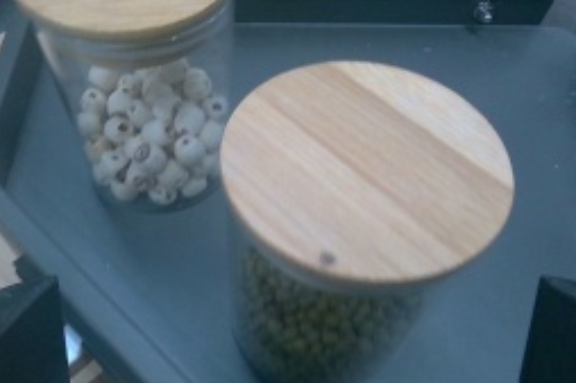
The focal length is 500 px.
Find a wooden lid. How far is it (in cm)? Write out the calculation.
Pixel: (366, 168)
Opposite edges: (223, 174), (511, 174)
Apparent span = 511 - 223 = 288 px
Physical span ~ 6.1 cm
Depth = focal length * physical span / apparent span = 500 * 6.1 / 288 = 10.6 cm
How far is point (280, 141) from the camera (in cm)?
11.1
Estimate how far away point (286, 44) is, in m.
0.25
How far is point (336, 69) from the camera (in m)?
0.12
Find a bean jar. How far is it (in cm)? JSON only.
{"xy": [137, 41], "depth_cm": 13.4}
